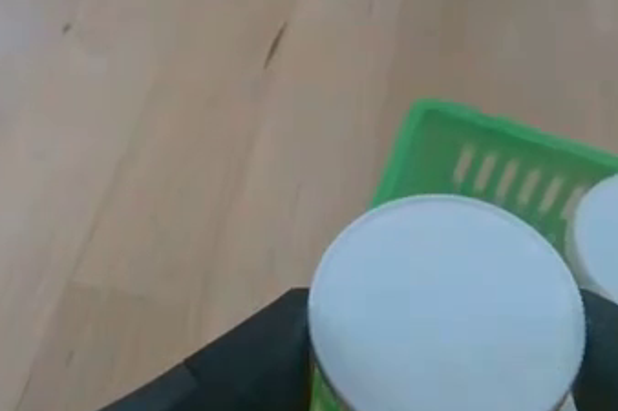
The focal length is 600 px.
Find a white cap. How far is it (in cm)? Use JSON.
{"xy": [443, 304], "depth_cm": 9.6}
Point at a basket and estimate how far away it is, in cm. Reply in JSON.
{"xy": [472, 154], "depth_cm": 17.7}
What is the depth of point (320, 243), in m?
0.207
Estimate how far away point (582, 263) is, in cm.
13.6
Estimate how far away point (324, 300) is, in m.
0.097
